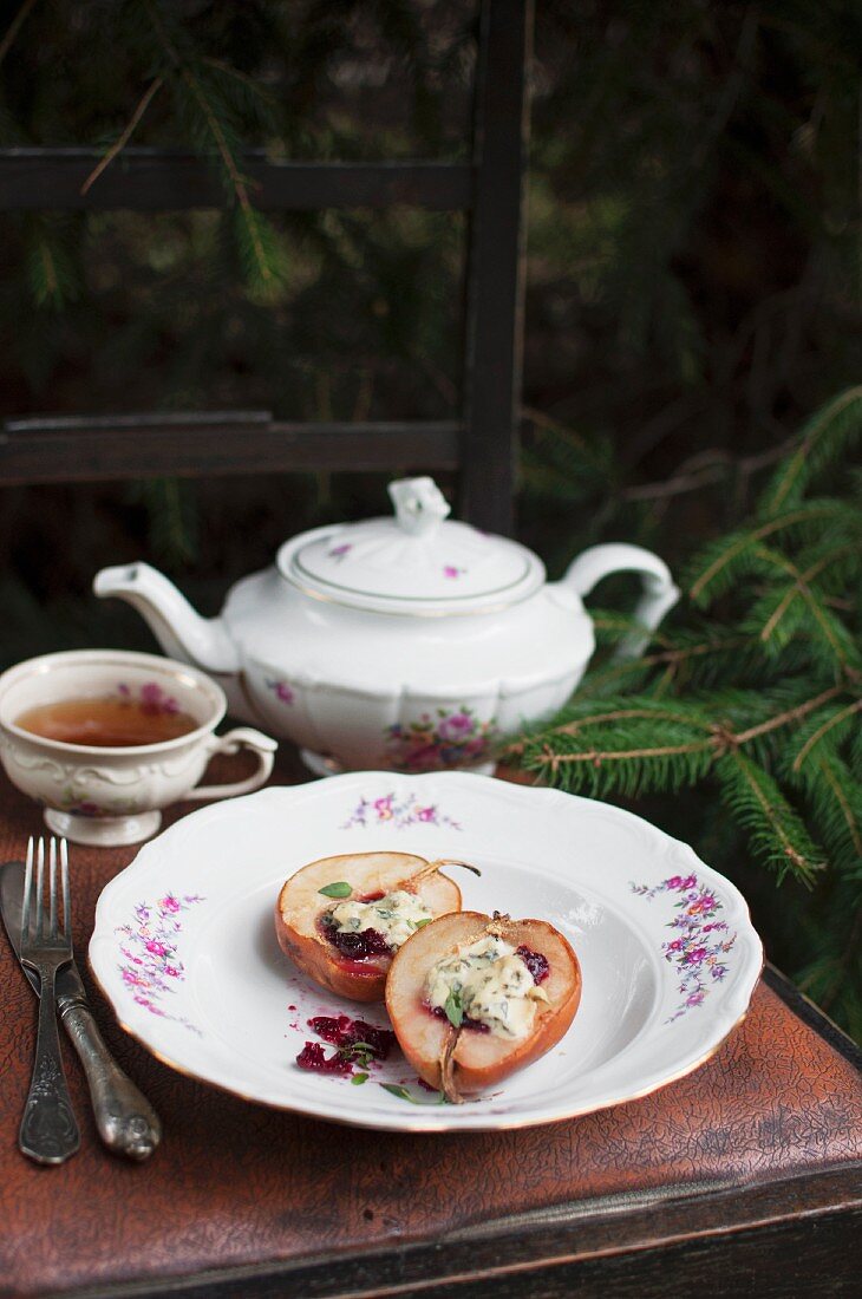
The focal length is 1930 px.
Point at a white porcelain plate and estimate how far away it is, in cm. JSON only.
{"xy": [526, 860], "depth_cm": 77.3}
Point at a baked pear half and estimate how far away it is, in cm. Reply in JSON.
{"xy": [480, 999], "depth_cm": 66.0}
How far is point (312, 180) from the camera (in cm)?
92.6
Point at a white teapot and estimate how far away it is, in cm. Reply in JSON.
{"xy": [394, 634], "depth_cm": 84.5}
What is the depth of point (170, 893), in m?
0.732
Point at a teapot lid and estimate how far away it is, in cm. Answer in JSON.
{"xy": [410, 559], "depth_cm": 86.4}
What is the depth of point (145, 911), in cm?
71.5
